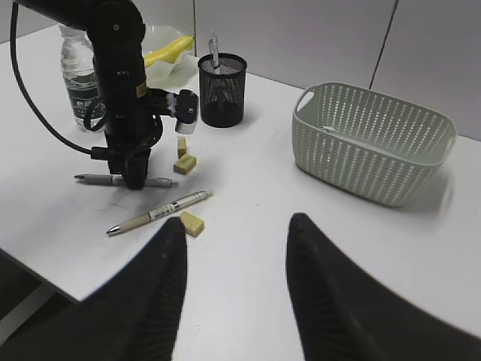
the basket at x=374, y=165 offset from the fingertips along pointing direction ... 32.0 centimeters
lateral correction for the eraser at x=192, y=223 ... left
the eraser at x=192, y=223 depth from viewpoint ... 45.5 centimeters
the basket offset from gripper (L/R) ... right by 17.7 centimeters
